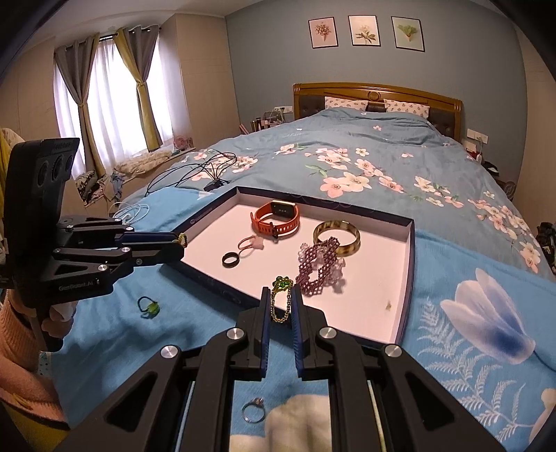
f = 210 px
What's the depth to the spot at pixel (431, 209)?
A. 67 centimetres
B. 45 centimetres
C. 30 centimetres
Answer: B. 45 centimetres
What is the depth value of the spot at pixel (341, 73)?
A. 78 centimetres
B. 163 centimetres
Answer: B. 163 centimetres
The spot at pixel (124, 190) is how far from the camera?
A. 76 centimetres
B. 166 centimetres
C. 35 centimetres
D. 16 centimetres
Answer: B. 166 centimetres
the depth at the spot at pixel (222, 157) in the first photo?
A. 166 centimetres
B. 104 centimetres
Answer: B. 104 centimetres
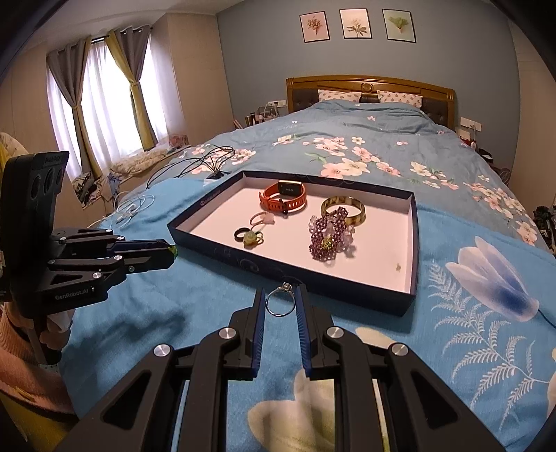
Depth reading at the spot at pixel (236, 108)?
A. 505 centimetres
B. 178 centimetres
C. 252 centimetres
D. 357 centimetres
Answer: C. 252 centimetres
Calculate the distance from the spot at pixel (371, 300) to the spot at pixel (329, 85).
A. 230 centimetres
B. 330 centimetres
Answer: A. 230 centimetres
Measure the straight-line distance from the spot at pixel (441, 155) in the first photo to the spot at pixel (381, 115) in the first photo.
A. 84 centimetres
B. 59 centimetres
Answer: A. 84 centimetres
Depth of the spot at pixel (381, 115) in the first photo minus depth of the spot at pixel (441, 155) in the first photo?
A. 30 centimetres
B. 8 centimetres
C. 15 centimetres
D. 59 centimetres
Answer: D. 59 centimetres
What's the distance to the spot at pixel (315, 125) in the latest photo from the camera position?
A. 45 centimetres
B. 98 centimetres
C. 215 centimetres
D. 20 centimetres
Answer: B. 98 centimetres
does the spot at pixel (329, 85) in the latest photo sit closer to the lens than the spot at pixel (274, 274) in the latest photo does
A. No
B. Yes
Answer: A. No
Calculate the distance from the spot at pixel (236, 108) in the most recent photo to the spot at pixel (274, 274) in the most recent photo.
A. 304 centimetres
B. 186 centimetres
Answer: A. 304 centimetres
